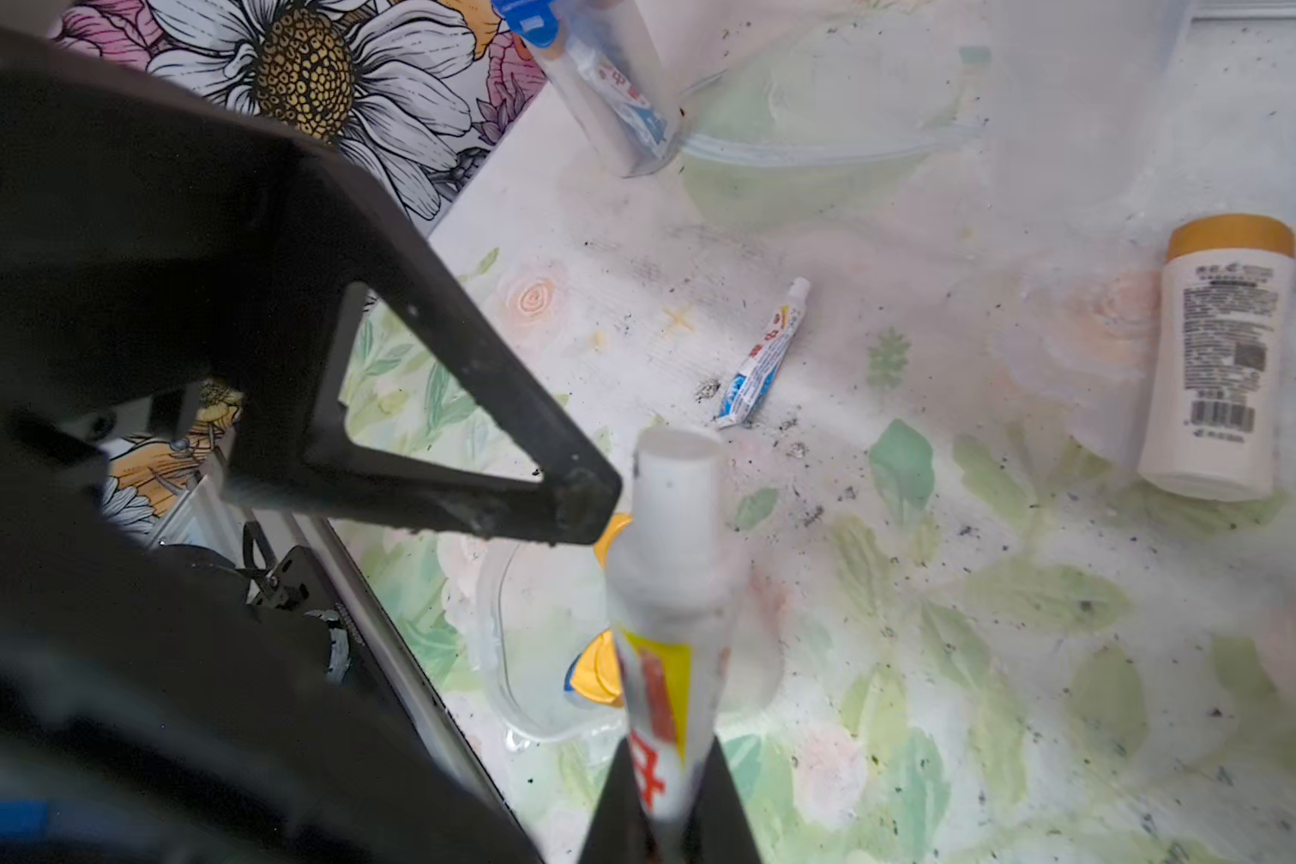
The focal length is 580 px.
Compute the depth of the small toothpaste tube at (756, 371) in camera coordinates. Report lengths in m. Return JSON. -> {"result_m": 0.330}
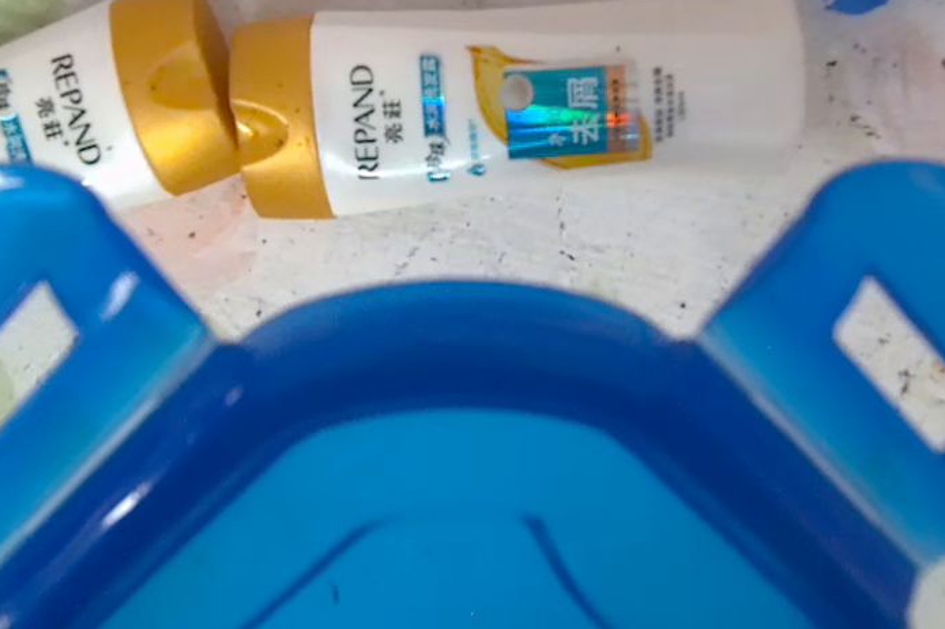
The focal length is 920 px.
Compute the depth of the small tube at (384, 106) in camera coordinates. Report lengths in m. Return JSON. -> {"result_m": 0.194}
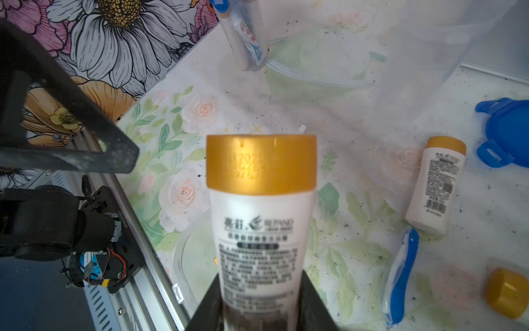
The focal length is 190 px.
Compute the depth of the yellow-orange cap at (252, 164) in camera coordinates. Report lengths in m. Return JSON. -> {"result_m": 0.060}
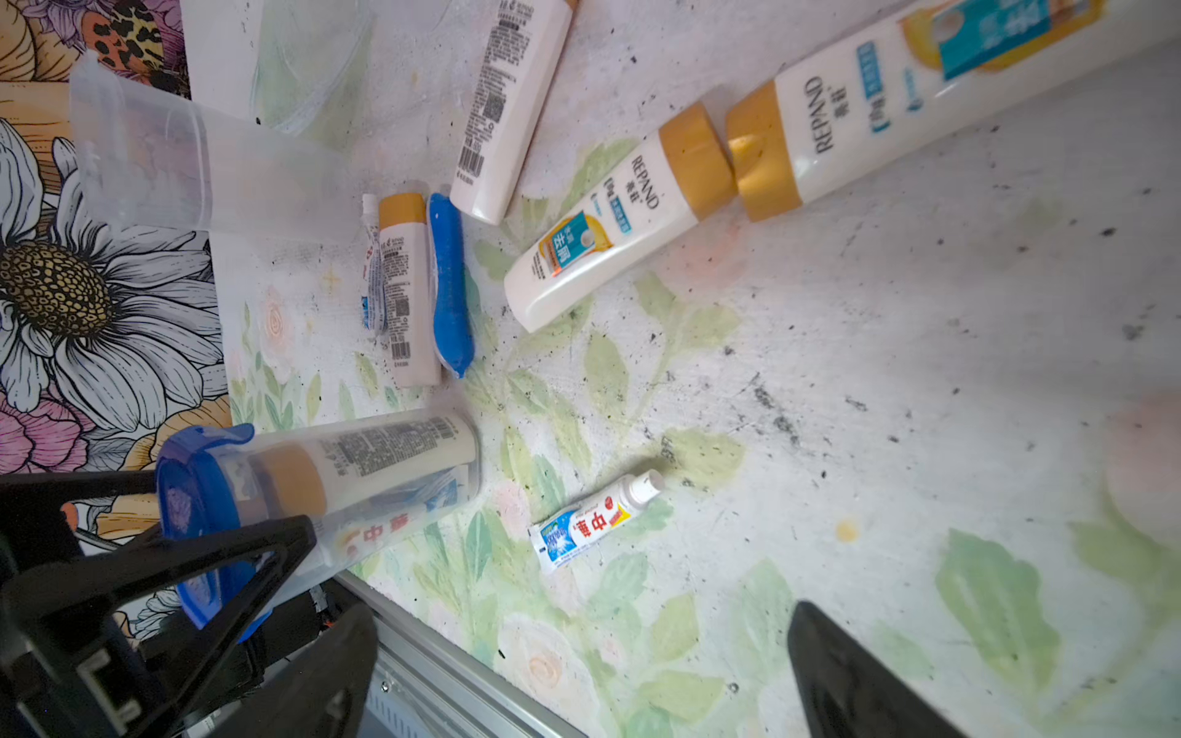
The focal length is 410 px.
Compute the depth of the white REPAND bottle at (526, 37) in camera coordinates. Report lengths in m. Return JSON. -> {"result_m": 0.195}
